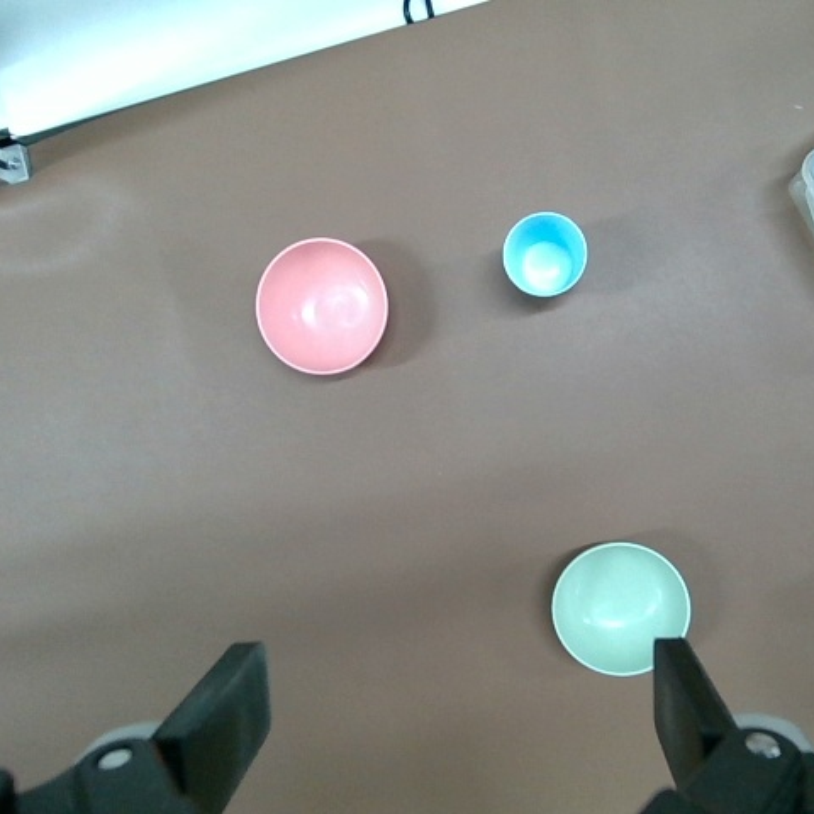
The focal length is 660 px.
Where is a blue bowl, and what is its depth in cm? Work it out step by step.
Location: (545, 253)
Edges: (544, 212), (544, 295)
Size in the image = 295 - 212 = 83 px
Actual size: about 8.3 cm
Distance from the camera = focal length * actual size / size in the image = 660 * 8.3 / 83 = 66.0 cm
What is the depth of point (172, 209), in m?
0.71
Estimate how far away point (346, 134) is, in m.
0.69
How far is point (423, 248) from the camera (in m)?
0.69
